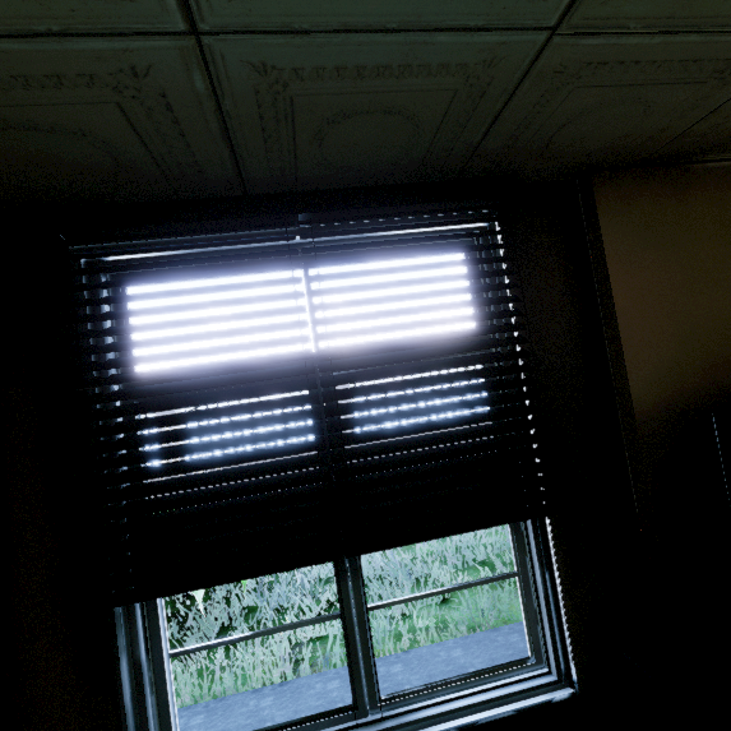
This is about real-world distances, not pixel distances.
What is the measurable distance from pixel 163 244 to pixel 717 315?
2782mm

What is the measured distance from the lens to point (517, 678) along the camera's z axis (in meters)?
1.96

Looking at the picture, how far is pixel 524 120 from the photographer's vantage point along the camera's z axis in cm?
160

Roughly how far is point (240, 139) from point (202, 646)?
82.2 inches

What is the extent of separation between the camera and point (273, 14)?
1.02 m

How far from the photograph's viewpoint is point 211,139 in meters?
1.45

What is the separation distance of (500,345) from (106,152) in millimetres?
1779

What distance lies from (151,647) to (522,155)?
273 cm

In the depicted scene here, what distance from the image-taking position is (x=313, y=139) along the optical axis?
153 cm

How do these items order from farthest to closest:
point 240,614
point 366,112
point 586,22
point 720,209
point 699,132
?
point 240,614 > point 720,209 > point 699,132 > point 366,112 > point 586,22

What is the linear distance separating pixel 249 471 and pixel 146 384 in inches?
24.1

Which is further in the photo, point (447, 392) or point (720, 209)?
point (720, 209)

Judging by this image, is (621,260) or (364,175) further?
(621,260)

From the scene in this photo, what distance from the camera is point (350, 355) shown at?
1982mm

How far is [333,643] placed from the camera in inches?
147

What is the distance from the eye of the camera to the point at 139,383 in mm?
1847

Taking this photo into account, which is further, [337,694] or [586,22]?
[337,694]

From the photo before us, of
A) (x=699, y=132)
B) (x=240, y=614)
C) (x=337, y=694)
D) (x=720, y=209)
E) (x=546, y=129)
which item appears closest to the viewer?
(x=546, y=129)

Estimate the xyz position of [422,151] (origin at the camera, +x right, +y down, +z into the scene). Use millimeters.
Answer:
(241, -901, 1713)

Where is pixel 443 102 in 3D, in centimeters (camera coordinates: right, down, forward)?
(27, -92, 143)

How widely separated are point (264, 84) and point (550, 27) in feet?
2.81

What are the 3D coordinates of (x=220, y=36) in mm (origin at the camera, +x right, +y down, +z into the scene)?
(-374, -847, 1055)

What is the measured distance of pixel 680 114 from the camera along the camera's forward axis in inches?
67.5
